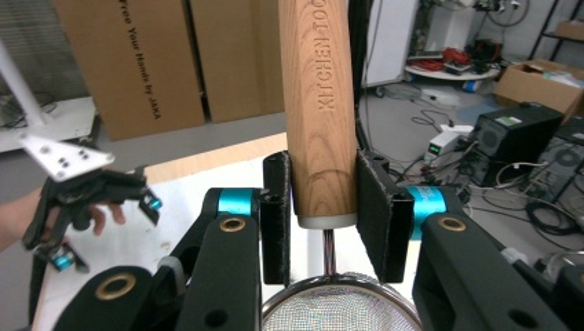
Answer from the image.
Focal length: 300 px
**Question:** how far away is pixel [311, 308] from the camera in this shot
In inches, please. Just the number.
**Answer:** 4

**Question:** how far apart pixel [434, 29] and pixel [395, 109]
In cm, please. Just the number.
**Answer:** 92

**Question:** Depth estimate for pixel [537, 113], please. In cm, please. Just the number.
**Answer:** 145

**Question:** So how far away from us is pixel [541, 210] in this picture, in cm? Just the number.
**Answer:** 140

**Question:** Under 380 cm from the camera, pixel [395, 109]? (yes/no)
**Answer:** Yes.

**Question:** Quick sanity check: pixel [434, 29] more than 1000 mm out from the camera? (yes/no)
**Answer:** Yes.

